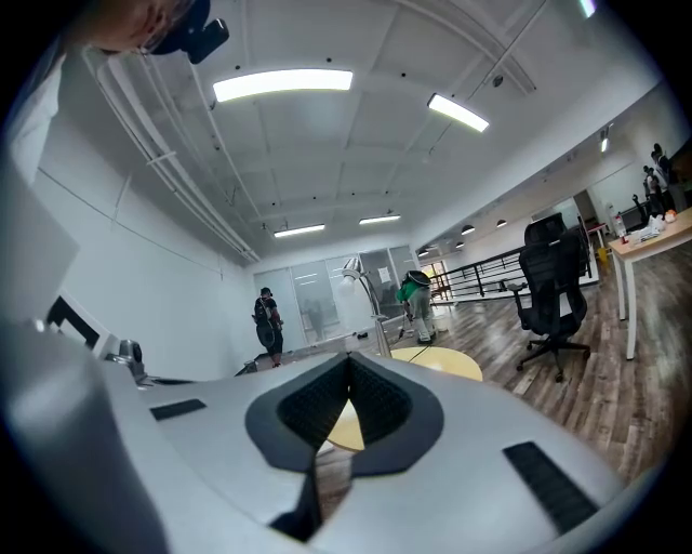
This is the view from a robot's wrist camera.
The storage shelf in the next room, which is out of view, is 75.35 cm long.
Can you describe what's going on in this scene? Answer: This is a wide-angle view of a bright indoor workspace with white walls, ceiling lights and a wood-look floor, with a gripper's dark jaws in the foreground. Two people are further back, one in dark clothes standing near the left wall and one in a green top bending over. A black office chair and a light wooden table are on the right.
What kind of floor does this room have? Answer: Wood-look planks in brown and grey.
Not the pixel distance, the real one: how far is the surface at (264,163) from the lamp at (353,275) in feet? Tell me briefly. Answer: Approximately 11.0 feet.
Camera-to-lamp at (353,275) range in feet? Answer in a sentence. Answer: The lamp at (353,275) sits about 1.6 feet away.
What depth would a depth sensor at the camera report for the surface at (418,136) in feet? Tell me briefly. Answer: 8.8 feet, roughly.
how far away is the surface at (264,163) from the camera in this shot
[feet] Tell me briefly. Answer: Roughly 8.5 feet from the viewpoint.
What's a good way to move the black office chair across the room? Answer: Roll it by its backrest.
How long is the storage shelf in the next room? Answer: 75.35 cm
